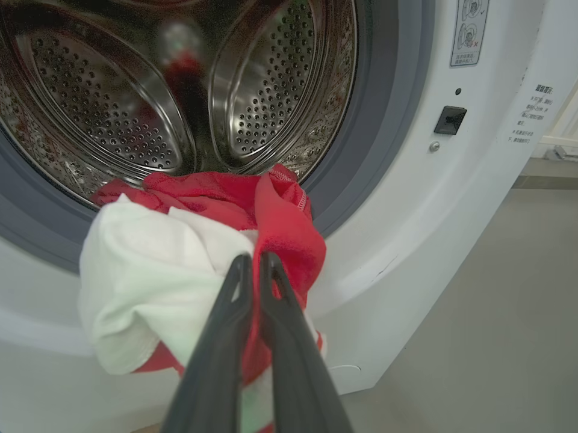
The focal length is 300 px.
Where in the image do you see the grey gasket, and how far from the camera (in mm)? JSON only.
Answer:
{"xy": [361, 150], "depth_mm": 257}

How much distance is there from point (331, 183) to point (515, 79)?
0.158m

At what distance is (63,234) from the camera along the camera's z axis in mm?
206

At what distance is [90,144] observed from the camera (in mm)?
484

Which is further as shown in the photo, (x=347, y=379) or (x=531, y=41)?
(x=347, y=379)

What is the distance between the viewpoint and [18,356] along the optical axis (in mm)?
224

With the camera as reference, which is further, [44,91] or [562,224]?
[562,224]

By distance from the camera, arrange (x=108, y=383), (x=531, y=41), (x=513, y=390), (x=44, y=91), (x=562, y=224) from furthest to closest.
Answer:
(x=562, y=224) > (x=513, y=390) > (x=44, y=91) > (x=108, y=383) > (x=531, y=41)

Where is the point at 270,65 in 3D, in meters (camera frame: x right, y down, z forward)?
(-0.032, -0.259, 0.496)

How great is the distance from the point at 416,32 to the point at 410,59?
0.64 inches

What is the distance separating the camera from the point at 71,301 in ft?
0.760

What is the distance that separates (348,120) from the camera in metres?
0.289

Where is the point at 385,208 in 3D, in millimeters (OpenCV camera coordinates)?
(90, -7, 281)

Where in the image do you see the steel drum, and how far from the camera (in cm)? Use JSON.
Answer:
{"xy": [121, 120], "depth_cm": 48.4}

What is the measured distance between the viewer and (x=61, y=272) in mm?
214

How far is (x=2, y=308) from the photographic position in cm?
21.1

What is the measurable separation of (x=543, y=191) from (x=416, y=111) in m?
1.608

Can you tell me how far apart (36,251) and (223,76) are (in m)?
0.388

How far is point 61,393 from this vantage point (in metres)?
0.270
